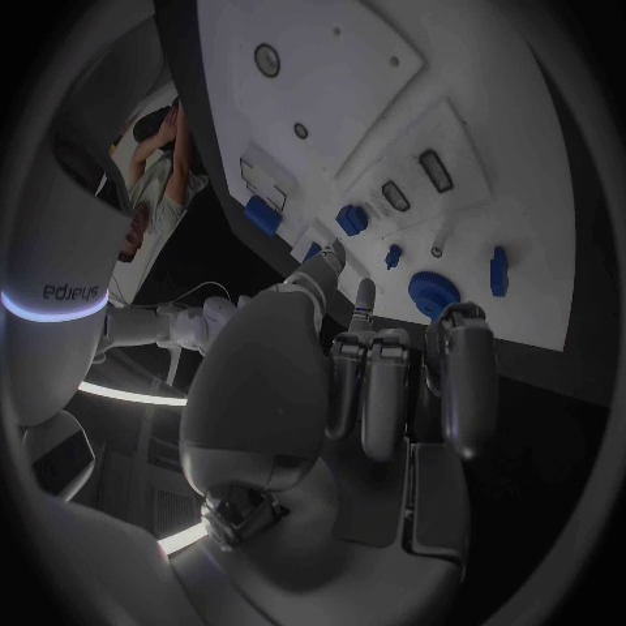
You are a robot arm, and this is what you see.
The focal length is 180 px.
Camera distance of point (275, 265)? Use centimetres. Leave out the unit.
60.9

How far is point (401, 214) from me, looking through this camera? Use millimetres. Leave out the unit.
124

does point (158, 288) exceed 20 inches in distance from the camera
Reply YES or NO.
YES.

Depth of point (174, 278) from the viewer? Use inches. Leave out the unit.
38.8

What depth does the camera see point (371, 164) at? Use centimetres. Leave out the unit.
11.2

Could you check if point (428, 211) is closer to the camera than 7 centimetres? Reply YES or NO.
NO.

